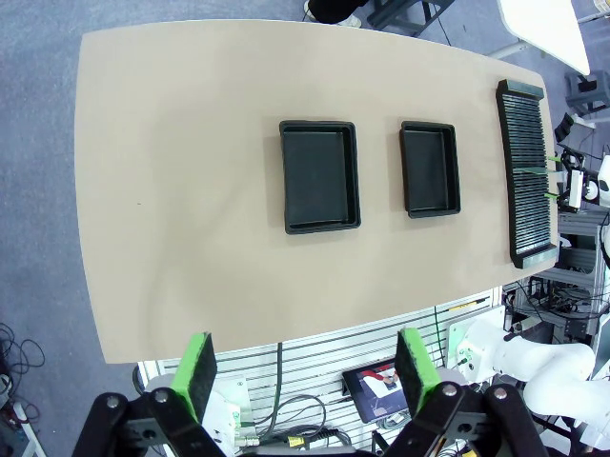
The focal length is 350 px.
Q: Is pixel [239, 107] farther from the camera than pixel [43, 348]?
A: No
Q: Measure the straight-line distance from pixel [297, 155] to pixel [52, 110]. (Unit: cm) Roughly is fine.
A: 127
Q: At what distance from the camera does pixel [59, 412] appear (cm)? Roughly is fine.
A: 122
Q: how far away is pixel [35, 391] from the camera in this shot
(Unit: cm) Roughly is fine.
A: 118
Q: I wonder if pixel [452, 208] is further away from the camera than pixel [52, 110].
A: No
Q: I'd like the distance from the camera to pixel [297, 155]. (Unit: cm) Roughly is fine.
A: 59
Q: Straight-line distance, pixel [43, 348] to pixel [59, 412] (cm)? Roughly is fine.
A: 37
